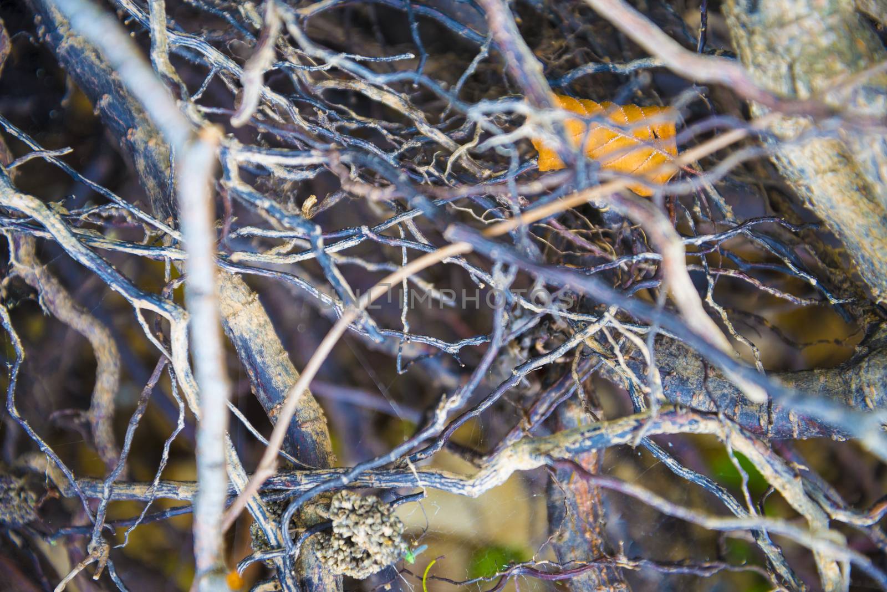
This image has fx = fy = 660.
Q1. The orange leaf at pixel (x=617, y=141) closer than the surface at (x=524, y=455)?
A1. Nope

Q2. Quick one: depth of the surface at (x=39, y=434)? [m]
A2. 0.314 meters

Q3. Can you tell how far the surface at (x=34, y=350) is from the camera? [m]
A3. 0.322 meters

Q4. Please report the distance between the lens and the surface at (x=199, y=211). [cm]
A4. 15.7 centimeters

